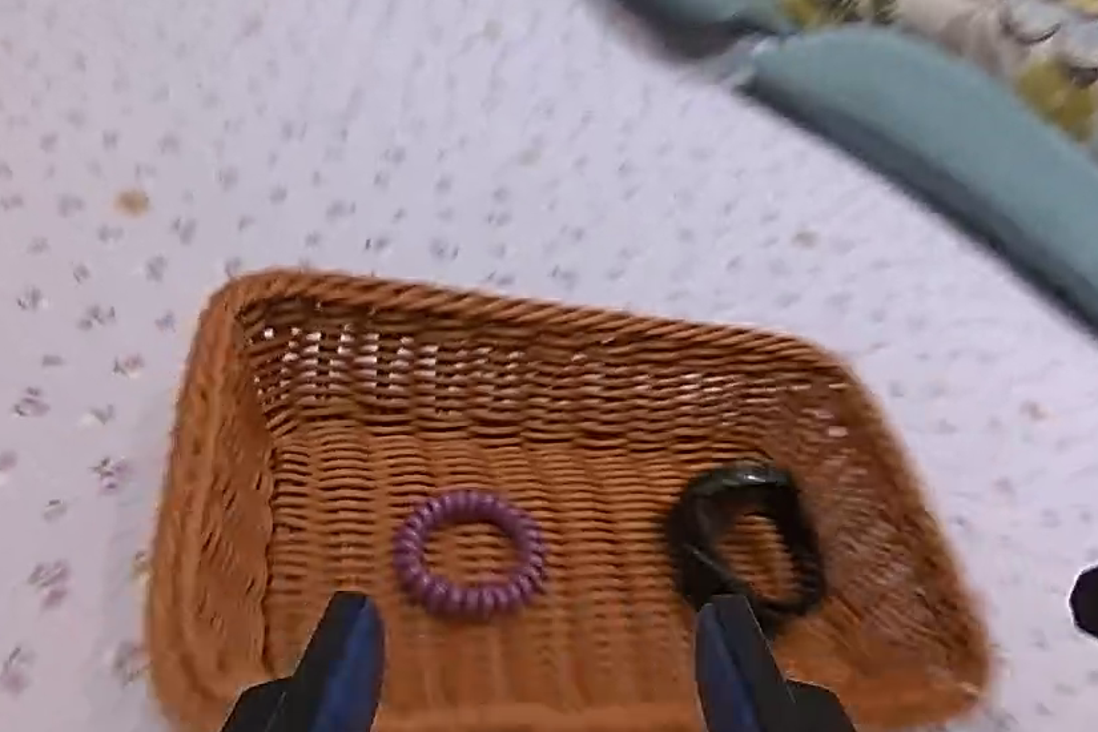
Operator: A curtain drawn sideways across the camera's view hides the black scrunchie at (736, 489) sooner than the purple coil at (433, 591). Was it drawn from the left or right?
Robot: right
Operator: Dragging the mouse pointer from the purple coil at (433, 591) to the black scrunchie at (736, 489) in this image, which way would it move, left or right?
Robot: right
